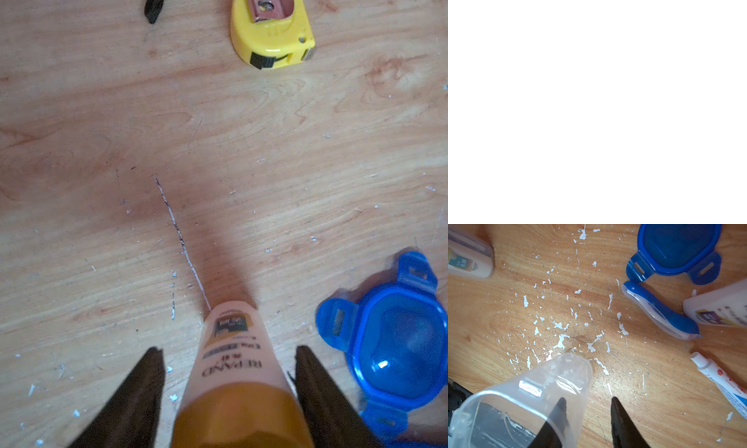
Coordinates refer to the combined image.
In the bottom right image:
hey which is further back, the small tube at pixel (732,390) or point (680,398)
point (680,398)

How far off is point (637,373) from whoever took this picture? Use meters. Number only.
0.188

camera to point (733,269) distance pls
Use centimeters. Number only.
15.3

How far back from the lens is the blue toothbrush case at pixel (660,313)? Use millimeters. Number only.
160

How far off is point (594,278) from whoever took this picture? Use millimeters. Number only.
186

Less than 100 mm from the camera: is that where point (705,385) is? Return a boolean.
False

